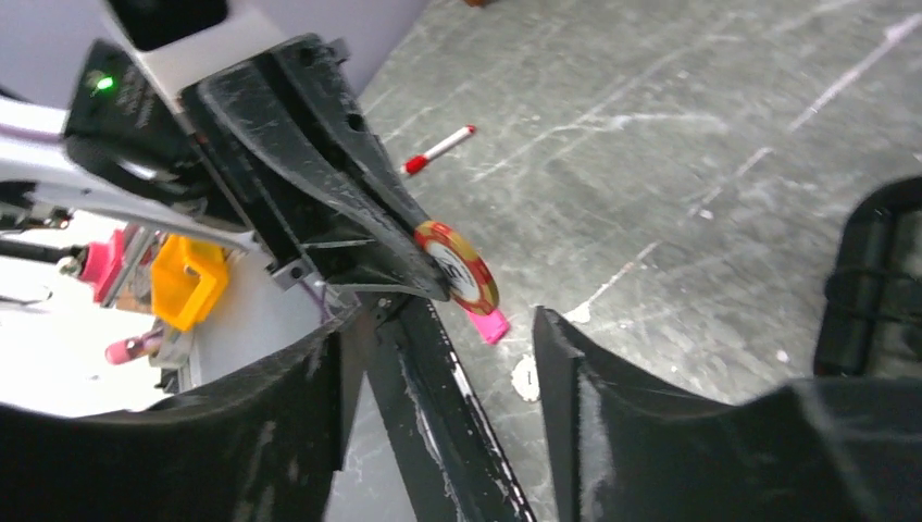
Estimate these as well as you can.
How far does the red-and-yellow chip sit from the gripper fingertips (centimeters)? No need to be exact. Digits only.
2
